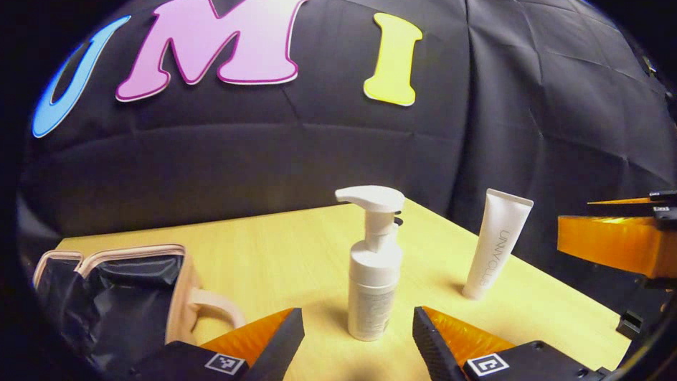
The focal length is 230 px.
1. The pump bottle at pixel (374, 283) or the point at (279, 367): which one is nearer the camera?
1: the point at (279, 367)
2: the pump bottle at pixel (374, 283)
1
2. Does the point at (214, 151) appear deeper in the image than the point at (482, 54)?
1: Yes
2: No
2
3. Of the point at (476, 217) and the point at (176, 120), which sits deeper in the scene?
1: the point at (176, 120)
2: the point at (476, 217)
2
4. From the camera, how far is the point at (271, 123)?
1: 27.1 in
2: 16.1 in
2
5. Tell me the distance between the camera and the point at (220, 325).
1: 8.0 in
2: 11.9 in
1
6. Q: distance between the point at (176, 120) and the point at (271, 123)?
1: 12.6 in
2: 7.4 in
2
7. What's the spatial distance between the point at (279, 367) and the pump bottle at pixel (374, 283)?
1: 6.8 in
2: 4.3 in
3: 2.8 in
2
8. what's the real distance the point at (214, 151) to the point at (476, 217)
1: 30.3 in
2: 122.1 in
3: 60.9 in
1
